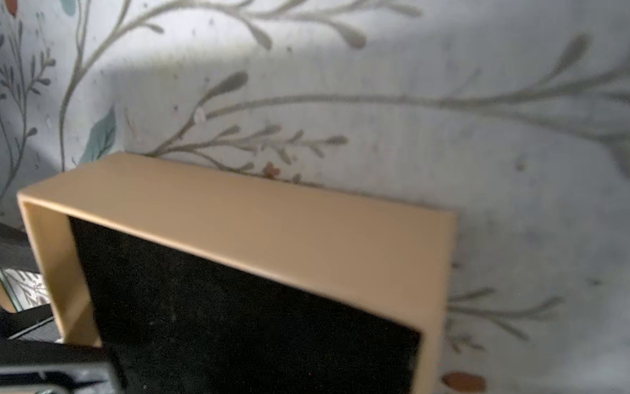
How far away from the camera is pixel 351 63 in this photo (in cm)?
7.0

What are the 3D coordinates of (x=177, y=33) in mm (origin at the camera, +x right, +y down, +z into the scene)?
(-32, -34, 80)

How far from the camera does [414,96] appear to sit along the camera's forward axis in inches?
2.69

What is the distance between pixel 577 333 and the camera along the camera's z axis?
0.072m

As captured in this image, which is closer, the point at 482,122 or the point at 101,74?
the point at 482,122

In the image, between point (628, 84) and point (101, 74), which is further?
point (101, 74)

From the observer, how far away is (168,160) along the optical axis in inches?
3.66

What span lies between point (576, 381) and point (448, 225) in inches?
1.46

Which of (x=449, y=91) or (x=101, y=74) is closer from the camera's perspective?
(x=449, y=91)

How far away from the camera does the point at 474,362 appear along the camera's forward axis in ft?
0.267

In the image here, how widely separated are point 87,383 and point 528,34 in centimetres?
11.0

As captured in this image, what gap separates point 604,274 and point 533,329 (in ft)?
0.048

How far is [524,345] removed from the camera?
0.251 ft

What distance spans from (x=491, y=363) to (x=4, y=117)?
0.162 m

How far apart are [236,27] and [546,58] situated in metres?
0.053

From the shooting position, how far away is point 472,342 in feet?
0.263

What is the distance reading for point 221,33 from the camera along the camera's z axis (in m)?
0.076

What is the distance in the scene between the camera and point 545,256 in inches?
2.76

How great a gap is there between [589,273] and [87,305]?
110 mm

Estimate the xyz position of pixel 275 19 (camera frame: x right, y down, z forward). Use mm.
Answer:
(-8, -32, 72)

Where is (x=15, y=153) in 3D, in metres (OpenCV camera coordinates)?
(-0.113, -0.016, 0.119)
